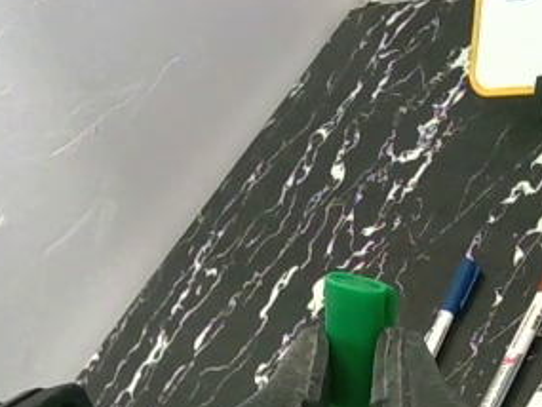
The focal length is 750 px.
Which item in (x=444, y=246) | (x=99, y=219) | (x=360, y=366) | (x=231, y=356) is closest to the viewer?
(x=360, y=366)

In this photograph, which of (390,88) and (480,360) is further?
(390,88)

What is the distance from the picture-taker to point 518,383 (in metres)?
0.406

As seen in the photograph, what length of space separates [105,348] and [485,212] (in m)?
0.415

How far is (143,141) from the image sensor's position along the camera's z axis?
31.67 inches

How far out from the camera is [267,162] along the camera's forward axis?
784 mm

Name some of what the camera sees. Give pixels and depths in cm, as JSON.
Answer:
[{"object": "green cap", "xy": [356, 312], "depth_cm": 13.9}]

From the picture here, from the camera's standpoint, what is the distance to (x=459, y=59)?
66.8cm

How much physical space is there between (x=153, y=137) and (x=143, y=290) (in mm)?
157

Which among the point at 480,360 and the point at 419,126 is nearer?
the point at 480,360

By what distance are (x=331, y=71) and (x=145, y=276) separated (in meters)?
0.293

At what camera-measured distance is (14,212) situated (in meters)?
0.747

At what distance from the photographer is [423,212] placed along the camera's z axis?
562 mm

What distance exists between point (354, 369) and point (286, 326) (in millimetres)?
447

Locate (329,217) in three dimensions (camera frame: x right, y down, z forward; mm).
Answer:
(51, 12, 644)

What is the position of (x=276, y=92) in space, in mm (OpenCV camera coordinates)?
(9, -126, 876)

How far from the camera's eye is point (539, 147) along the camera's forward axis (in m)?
0.523

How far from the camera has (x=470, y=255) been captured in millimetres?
499
